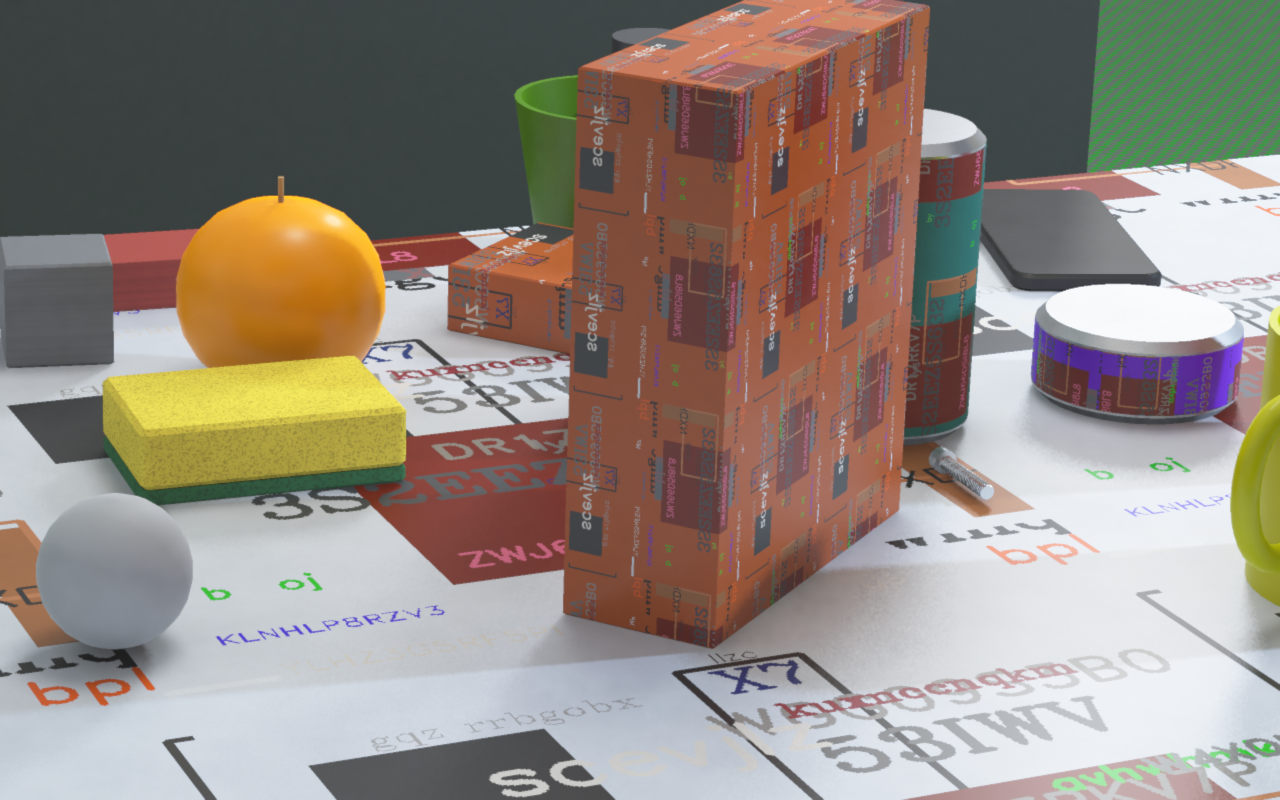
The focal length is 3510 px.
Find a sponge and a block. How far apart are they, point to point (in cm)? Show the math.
Sponge: pixel (253, 430), depth ≈ 129.2 cm
Block: pixel (56, 301), depth ≈ 142.4 cm
Difference across the image ≈ 10.7 cm
Depth difference = 142.4 - 129.2 = 13.2 cm
Straight-line distance = sqrt(difference across the image^2 + depth difference^2) = sqrt(10.7^2 + 13.2^2) = 17.0 cm
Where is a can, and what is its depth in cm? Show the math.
Position in the image: (1137, 354)
Opposite edges: (1033, 345), (1240, 363)
Apparent size = sqrt((1240 - 1033)^2 + (363 - 345)^2) = 208 px
Physical size ≈ 8.4 cm
Depth = focal length * physical size / apparent size = 3510 * 8.4 / 208 = 141.8 cm
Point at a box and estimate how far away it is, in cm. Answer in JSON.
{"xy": [739, 308], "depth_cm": 114.6}
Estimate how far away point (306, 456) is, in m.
1.30
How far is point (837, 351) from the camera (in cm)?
122.7
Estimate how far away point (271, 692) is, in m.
1.13
